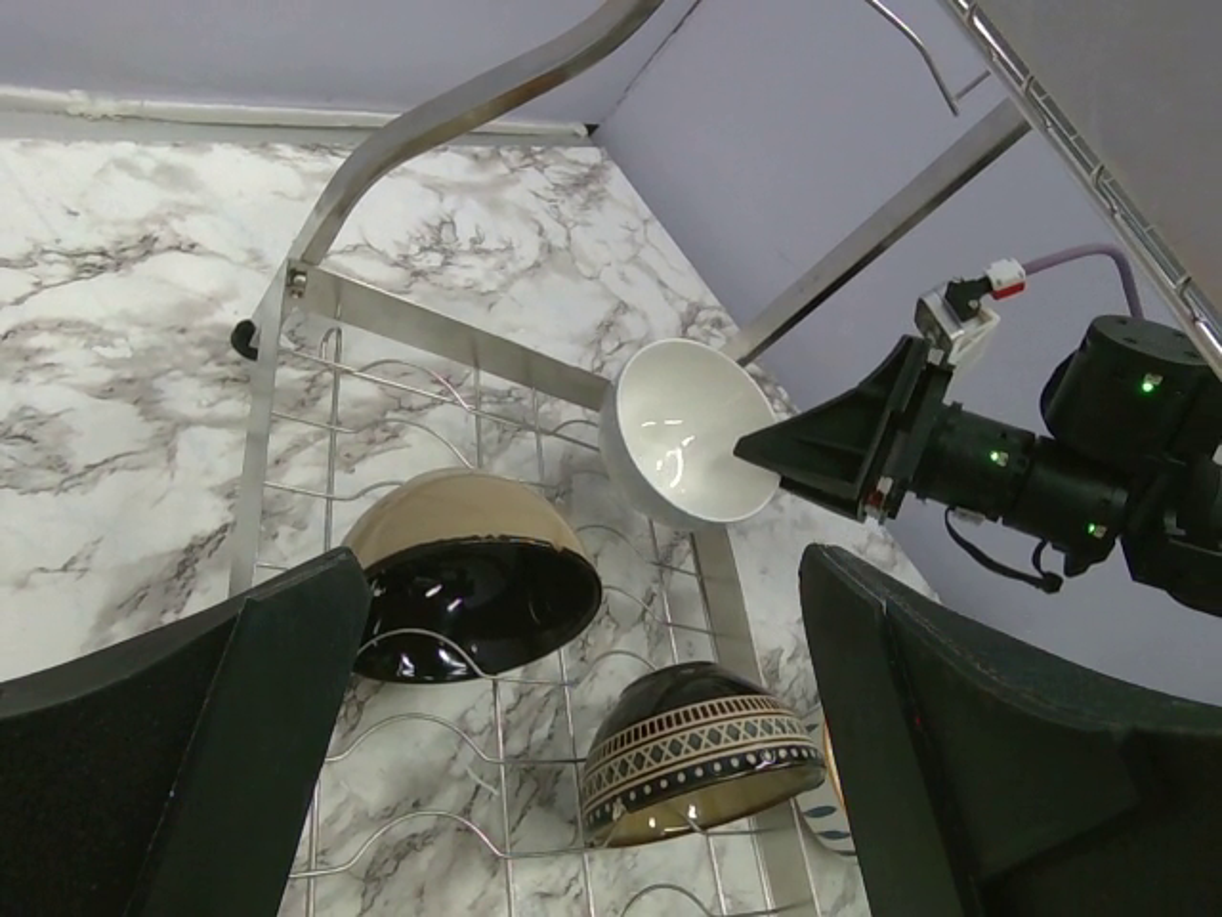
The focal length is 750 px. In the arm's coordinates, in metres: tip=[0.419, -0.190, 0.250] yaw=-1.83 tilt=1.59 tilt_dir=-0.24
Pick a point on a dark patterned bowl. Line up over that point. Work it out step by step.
Dark patterned bowl: pixel (697, 749)
Spot straight below the gripper: (227, 834)
Offset right in the image ≈ 0.139 m
Offset up in the image ≈ 0.027 m
Image right, in the arm's axes = (cos(yaw), sin(yaw)) = (cos(-1.83), sin(-1.83)) = (-0.256, -0.967)
Image up, in the arm's axes = (-sin(yaw), cos(yaw)) = (0.967, -0.256)
Move = offset right * image right + offset up * image up = 0.139 * (-0.256, -0.967) + 0.027 * (0.967, -0.256) = (-0.009, -0.141) m
New position = tip + move = (0.419, -0.190) + (-0.009, -0.141) = (0.410, -0.331) m
Length of the move = sqrt((-0.009)^2 + (-0.141)^2) = 0.141 m
Already lined up (within 0.02 m)? 0.141 >= 0.02, so no
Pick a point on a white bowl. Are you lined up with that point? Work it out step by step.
White bowl: pixel (680, 405)
Spot straight below the gripper: (227, 834)
Offset right in the image ≈ 0.149 m
Offset up in the image ≈ 0.234 m
Image right, in the arm's axes = (cos(yaw), sin(yaw)) = (cos(-1.83), sin(-1.83)) = (-0.256, -0.967)
Image up, in the arm's axes = (-sin(yaw), cos(yaw)) = (0.967, -0.256)
Move = offset right * image right + offset up * image up = 0.149 * (-0.256, -0.967) + 0.234 * (0.967, -0.256) = (0.188, -0.204) m
New position = tip + move = (0.419, -0.190) + (0.188, -0.204) = (0.607, -0.394) m
Length of the move = sqrt(0.188^2 + (-0.204)^2) = 0.277 m
Lined up (within 0.02 m)? 0.277 >= 0.02, so no
